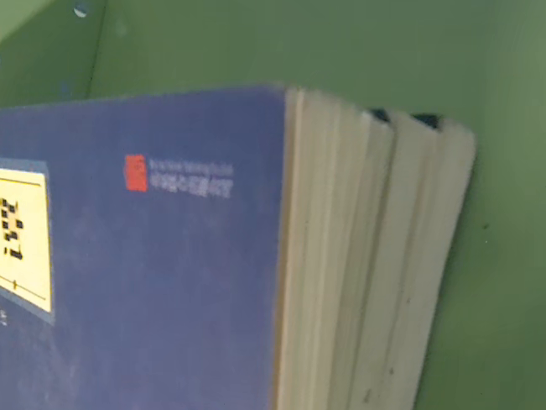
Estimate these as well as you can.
how much farther is the point at (213,0) compared to the point at (386,46)
A rough figure will do.

about 6 centimeters

Compute the depth of the point at (23,35) in camera coordinates. A rough figure will do.

about 24 centimeters

In this photo, does the point at (456,31) lie less than 5.8 centimeters from the point the shot was taken from?

no

Distance of the point at (51,7) from the lens? A rough figure will do.

about 24 centimeters

What is the true 3D distance from the point at (479,104) to the point at (456,31)? A rough figure will do.

about 2 centimeters

Looking at this photo, what's the depth of the point at (67,180)? A rough figure will do.

about 12 centimeters

i need the depth for the point at (479,104)
A rough figure will do.

about 13 centimeters

how far is the point at (386,46) from the point at (213,0) in real life
A rough figure will do.

about 8 centimeters

